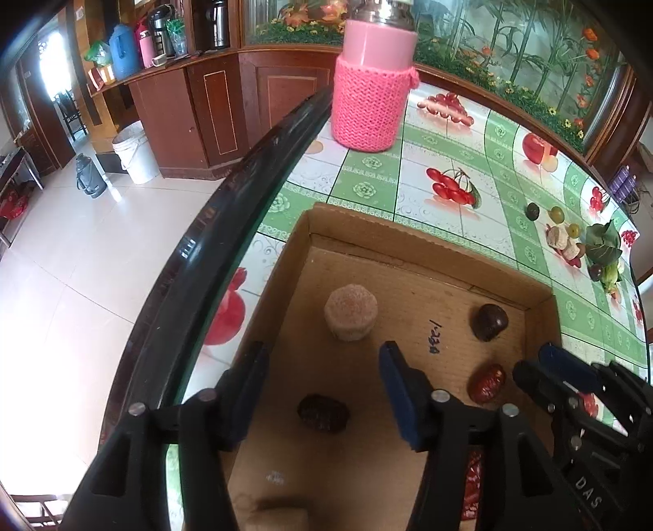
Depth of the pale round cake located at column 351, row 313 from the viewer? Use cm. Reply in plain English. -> Looking through the camera, the pale round cake located at column 351, row 313 is about 13.4 centimetres away.
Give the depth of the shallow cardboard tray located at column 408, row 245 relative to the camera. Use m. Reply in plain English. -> In camera coordinates, the shallow cardboard tray located at column 408, row 245 has a depth of 0.151 metres.
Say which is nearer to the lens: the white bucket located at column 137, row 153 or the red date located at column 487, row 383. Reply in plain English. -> Comparing the white bucket located at column 137, row 153 with the red date located at column 487, row 383, the nearer to the camera is the red date.
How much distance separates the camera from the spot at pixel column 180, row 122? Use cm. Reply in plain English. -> From the viewpoint of this photo, the spot at pixel column 180, row 122 is 90.7 centimetres away.
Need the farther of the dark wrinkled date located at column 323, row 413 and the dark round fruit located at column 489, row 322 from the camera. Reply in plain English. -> Checking the dark wrinkled date located at column 323, row 413 against the dark round fruit located at column 489, row 322, the farther from the camera turns out to be the dark round fruit.
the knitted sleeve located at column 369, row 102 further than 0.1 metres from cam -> yes
